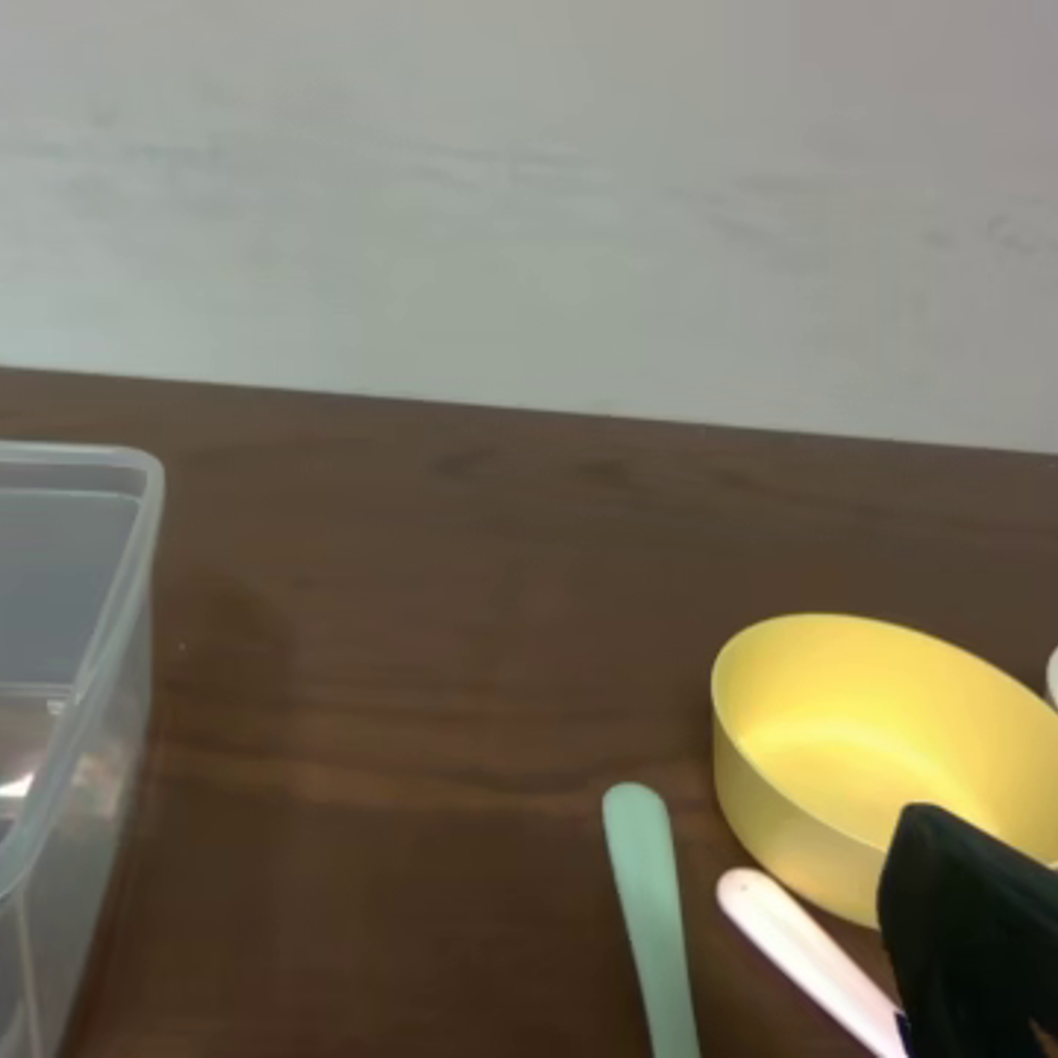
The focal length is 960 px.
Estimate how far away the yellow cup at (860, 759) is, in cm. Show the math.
Actual size ≈ 11.6 cm
Opposite edges: (720, 803), (1043, 703)
Size in pixels = √((1043 − 720)² + (803 − 703)²) = 338 px
Depth = focal length × actual size / size in pixels = 960 × 11.6 / 338 = 32.9 cm
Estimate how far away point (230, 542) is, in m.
0.456
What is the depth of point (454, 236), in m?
0.562
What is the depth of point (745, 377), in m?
0.602
